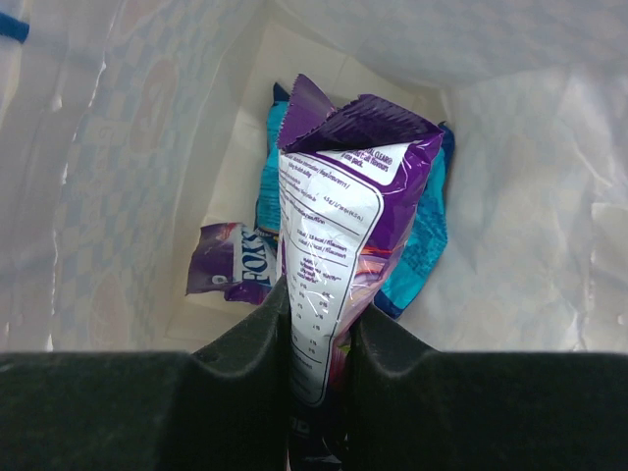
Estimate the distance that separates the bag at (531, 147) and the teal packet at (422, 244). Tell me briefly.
Looks like 14.1 centimetres.
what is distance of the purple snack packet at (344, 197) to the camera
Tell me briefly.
About 8.4 centimetres.
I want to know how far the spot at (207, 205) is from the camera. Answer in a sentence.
It's roughly 36.7 centimetres from the lens.
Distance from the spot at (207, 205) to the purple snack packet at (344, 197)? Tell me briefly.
Around 30.6 centimetres.
